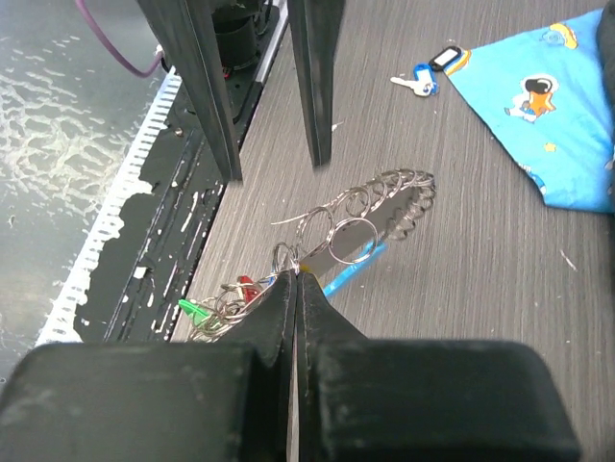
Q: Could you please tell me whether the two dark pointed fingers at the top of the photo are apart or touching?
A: The two dark fingers at the top are apart.
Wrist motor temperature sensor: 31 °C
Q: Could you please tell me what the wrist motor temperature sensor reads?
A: The wrist motor temperature sensor reads 31 °C.
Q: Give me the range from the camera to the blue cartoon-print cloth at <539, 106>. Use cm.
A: 44.7 centimetres
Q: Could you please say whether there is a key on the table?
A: Yes, there is a key.
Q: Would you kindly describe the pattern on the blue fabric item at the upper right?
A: A colourful cartoon print with an astronaut
